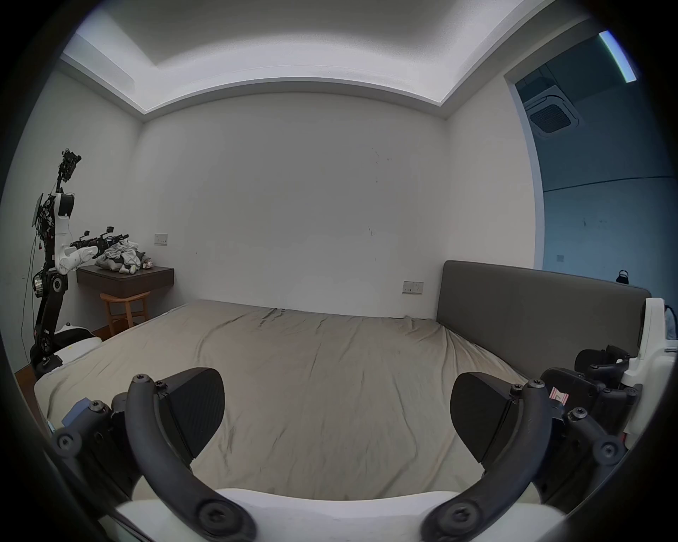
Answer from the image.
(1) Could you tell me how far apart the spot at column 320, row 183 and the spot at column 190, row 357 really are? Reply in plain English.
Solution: About 1.33 m.
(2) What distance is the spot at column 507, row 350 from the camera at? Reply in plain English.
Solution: Approximately 0.75 m.
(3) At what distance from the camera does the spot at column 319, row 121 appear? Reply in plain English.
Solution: Approximately 1.30 m.
